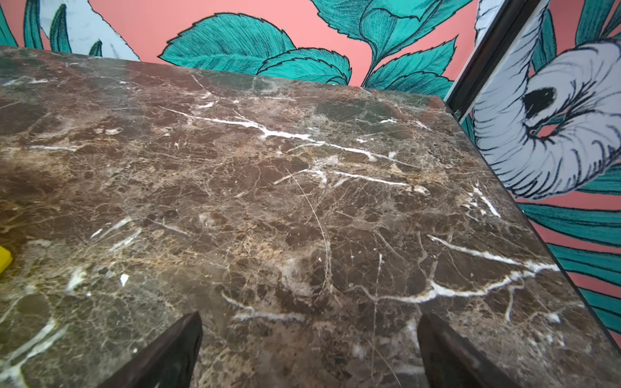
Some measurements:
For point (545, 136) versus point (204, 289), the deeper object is point (545, 136).
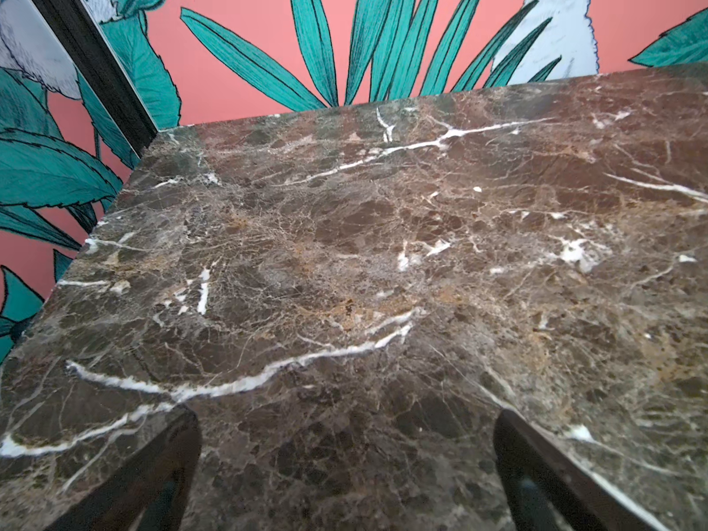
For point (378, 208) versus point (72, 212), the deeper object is point (72, 212).
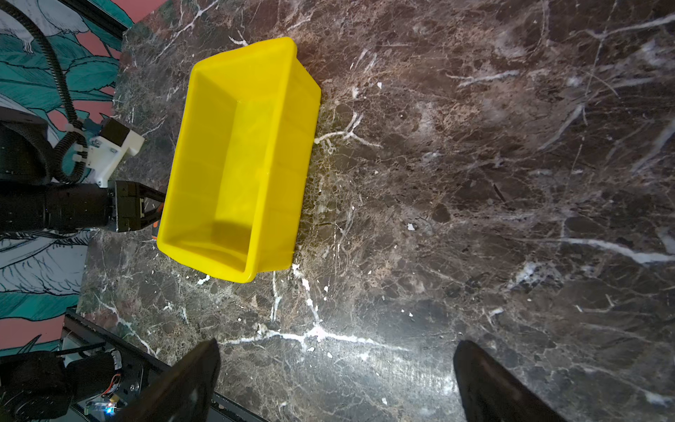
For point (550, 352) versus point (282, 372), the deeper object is point (282, 372).
